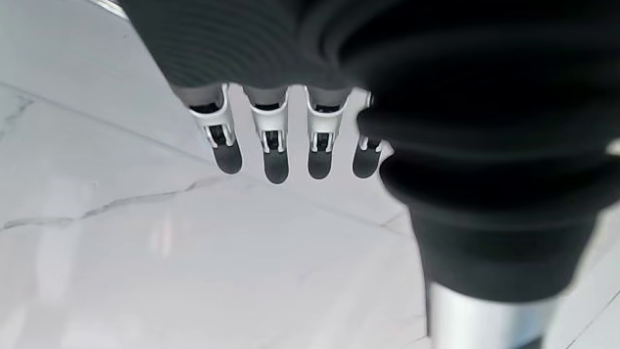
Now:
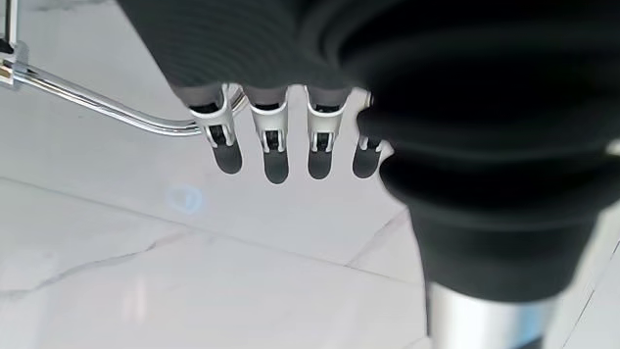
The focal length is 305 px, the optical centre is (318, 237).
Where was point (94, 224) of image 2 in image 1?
[136, 158]
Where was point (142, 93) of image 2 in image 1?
hidden
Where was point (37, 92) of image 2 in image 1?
[82, 3]
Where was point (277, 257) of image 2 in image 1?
[312, 210]
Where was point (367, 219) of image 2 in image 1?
hidden
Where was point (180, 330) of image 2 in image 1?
[213, 271]
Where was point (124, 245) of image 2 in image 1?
[165, 183]
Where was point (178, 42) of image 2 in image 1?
on the gripper
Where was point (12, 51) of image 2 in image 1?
out of view
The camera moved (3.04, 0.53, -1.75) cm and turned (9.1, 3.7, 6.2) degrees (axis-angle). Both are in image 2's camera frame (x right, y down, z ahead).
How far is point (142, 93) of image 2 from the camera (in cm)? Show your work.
In image 1: hidden, so can't triangulate
Estimated depth: about 39.8 cm
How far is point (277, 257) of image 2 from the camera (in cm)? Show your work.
In image 1: (312, 210)
Lens distortion: small
Corrected for the turn = (312, 210) rotated by (-9.1, -3.7, -6.2) degrees = (292, 260)
Parallax in x = 292 - 277 = 15 px
Pixels from centre = 292 - 318 = -26 px
Depth = (focal length * move right - pixels from centre * move ahead) / parallax = (305 * 3.04 - (-26) * (-1.75)) / 15 = (927.2 - 45.5) / 15 = 881.7 / 15 = 58.8 cm
